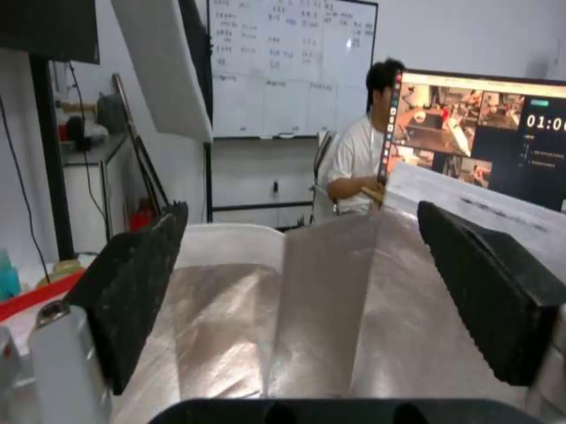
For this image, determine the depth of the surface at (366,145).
About 73.2 inches.

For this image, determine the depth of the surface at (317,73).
About 109.2 inches.

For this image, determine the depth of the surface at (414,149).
About 46.6 inches.

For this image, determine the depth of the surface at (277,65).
About 103.1 inches.

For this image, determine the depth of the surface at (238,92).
About 101.0 inches.

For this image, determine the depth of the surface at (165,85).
About 59.1 inches.

